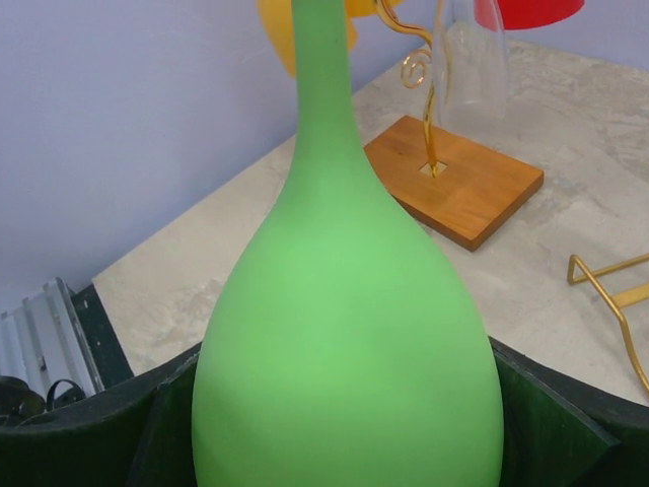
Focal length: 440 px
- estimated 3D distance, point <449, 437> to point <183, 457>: 5.8 centimeters
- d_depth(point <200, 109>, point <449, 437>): 53.1 centimeters
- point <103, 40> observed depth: 51.5 centimeters
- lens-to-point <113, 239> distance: 62.7 centimeters
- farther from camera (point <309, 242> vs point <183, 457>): Point <183, 457>
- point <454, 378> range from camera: 8.0 centimeters
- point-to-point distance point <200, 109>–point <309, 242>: 58.6 centimeters
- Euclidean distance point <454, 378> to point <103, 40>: 57.3 centimeters
